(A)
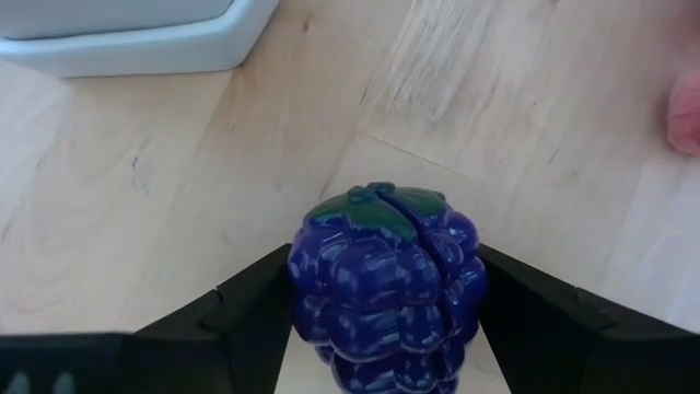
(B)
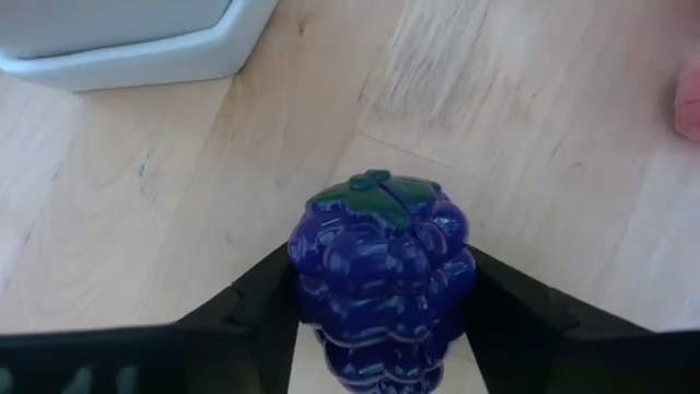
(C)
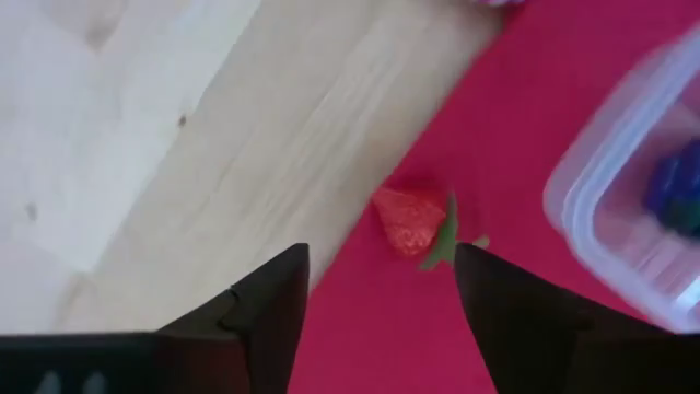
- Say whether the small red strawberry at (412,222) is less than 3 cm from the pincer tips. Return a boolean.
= false
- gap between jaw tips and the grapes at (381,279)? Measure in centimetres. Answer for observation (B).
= 3.4
